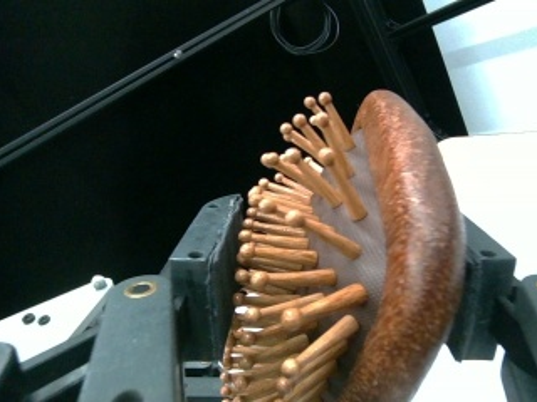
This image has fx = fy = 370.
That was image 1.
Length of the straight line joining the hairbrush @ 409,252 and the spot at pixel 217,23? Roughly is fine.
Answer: Around 4 feet
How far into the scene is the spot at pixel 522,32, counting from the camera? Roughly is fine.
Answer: Around 4 feet
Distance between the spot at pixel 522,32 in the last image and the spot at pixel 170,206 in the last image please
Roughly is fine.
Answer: Around 4 feet
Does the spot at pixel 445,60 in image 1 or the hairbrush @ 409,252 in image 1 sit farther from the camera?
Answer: The spot at pixel 445,60 in image 1
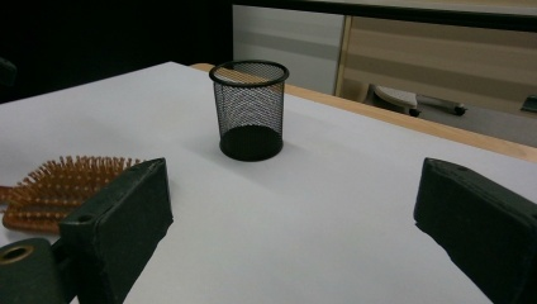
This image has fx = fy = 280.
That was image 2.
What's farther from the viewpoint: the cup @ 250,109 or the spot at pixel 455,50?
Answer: The spot at pixel 455,50
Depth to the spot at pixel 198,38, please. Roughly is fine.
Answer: Around 5 feet
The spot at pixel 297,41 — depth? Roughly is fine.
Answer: Around 5 feet
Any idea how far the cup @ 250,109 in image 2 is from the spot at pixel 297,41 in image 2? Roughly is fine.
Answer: Around 5 feet
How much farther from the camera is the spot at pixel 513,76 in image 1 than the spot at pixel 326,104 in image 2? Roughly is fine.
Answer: 3 feet
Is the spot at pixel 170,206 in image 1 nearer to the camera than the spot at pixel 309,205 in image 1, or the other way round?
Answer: The spot at pixel 309,205 in image 1
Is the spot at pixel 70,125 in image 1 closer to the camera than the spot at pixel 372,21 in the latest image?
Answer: Yep
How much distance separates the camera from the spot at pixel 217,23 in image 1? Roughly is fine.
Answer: Around 4 feet
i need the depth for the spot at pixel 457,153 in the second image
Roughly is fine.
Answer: Around 1 foot
